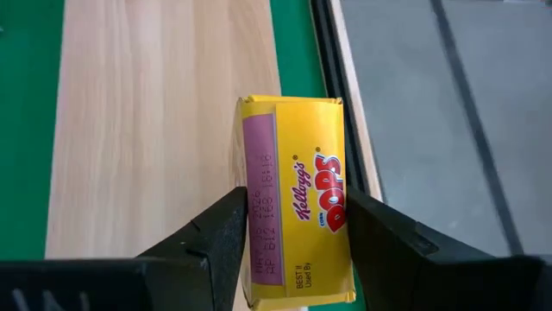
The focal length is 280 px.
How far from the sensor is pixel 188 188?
0.24 m

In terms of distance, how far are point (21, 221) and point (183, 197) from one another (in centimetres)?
15.2

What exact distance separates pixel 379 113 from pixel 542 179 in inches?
36.20

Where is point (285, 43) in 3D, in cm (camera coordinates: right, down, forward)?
(1.3, -13.4, 34.0)

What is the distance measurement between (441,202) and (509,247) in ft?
1.26

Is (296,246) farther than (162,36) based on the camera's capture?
No

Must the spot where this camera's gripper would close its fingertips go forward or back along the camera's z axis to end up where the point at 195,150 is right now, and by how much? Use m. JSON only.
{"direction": "forward", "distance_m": 0.138}

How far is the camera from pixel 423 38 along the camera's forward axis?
58.22 inches

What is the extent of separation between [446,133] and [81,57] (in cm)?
149.8

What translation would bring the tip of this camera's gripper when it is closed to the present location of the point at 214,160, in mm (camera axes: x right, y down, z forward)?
(-64, -13, 139)

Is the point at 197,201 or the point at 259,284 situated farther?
the point at 197,201

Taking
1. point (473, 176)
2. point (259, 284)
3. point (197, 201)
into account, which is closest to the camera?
point (259, 284)

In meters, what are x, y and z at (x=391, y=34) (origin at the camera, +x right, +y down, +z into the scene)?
(0.605, -0.621, 1.447)

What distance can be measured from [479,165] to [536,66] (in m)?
0.77

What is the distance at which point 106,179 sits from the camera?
0.754ft

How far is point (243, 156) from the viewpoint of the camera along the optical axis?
0.334 ft

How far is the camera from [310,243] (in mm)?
93

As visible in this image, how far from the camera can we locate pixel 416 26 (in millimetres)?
1491

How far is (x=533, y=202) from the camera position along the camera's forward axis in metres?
1.36

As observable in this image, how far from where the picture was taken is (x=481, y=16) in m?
1.59

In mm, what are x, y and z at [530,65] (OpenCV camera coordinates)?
(1449, -500, 1570)

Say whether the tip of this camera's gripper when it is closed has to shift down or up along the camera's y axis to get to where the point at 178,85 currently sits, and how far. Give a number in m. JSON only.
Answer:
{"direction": "up", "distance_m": 0.082}

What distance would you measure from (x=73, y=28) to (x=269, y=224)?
0.28 meters

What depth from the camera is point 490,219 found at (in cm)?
128.3

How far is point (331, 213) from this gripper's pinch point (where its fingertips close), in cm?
1.7

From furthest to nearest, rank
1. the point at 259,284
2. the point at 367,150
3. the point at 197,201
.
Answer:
the point at 367,150
the point at 197,201
the point at 259,284

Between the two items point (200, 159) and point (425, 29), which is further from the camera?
point (425, 29)
